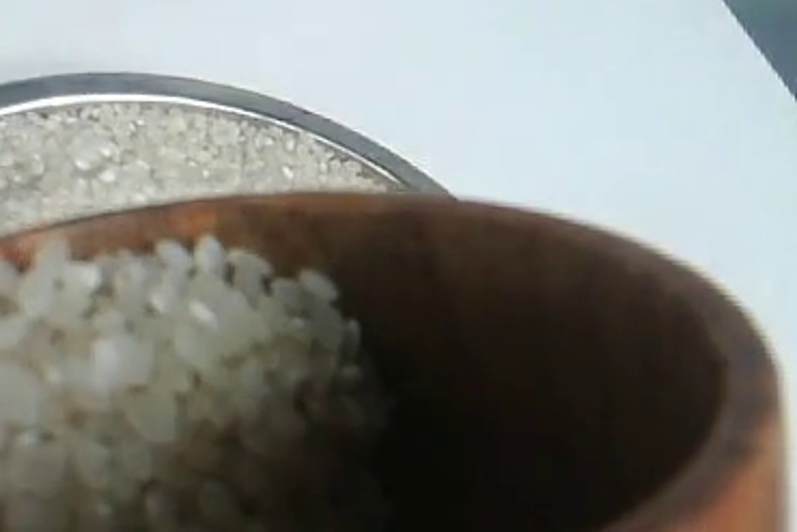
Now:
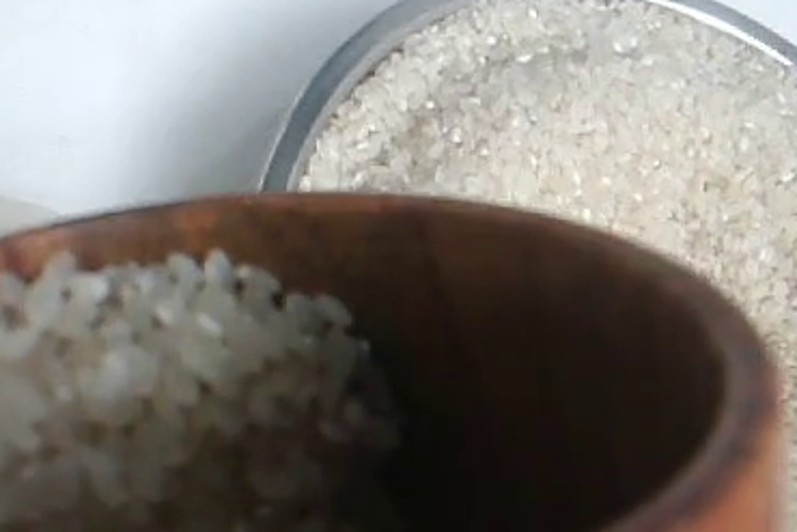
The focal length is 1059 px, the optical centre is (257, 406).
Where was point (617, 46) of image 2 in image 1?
[80, 163]
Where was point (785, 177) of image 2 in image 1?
hidden
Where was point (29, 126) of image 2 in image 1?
out of view
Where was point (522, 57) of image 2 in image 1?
out of view
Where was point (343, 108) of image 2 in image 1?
out of view
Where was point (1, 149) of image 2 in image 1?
out of view
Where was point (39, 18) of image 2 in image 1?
out of view
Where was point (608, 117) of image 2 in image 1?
hidden
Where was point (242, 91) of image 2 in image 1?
out of view
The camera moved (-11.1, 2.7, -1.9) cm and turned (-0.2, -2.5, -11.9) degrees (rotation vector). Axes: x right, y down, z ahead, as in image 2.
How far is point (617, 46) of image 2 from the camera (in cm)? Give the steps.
In image 1: (80, 163)
Lens distortion: small
With the camera's turn undone = (80, 163) rotated by (0.2, 2.5, 11.9) degrees = (181, 134)
Disparity in x = 181 - 617 = -436 px
Pixels from centre = 181 - 257 = -76 px
Depth = (focal length * move right - pixels from centre * move ahead) / disparity = (1059 * (-11.1) - (-76) * (-1.9)) / (-436) = (-11754.9 - 144.4) / (-436) = -11899.3 / (-436) = 27.3 cm
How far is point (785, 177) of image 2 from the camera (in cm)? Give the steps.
In image 1: hidden, so can't triangulate
Estimated depth ≈ 28.8 cm
